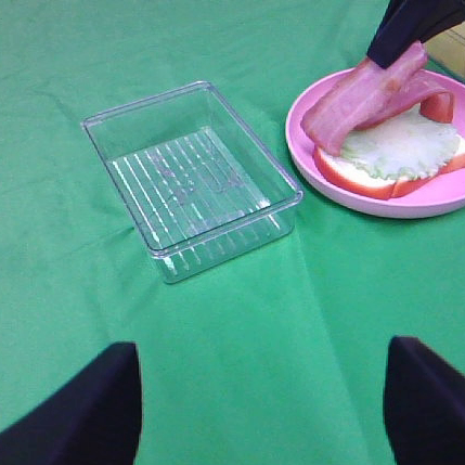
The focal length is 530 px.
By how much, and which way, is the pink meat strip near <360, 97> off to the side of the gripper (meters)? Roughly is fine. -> I need to move sideways to line up with the pink meat strip near <360, 97>, and the move is 0.09 m right.
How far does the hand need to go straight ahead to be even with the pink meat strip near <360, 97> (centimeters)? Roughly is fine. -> Depth-wise, along the approach, the pink meat strip near <360, 97> lies in front of the fingers by 38 cm.
